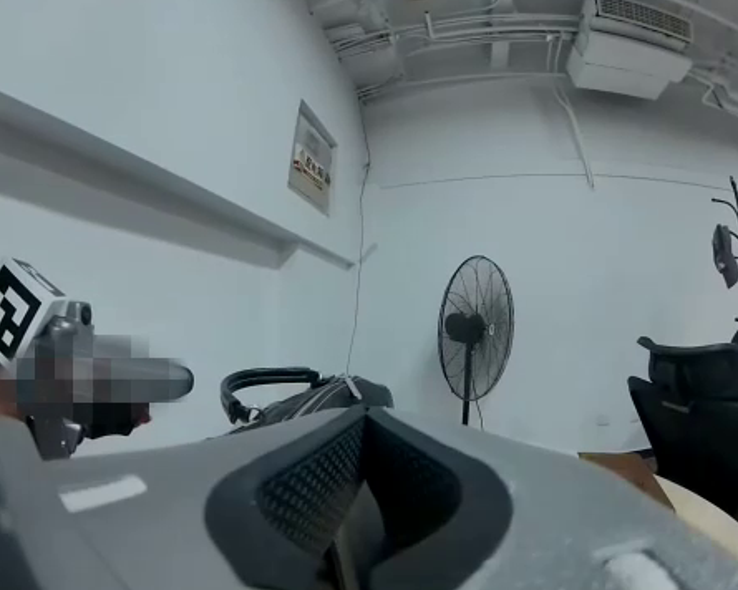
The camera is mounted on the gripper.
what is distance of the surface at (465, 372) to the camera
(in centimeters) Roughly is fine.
130 centimeters.
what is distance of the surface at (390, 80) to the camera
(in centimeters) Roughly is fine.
163 centimeters.
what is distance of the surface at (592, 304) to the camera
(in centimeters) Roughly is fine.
129 centimeters.
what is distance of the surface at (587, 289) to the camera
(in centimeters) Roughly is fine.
131 centimeters.
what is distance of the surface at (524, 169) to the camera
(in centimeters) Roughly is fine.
149 centimeters.
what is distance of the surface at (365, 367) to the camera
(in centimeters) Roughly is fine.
171 centimeters.
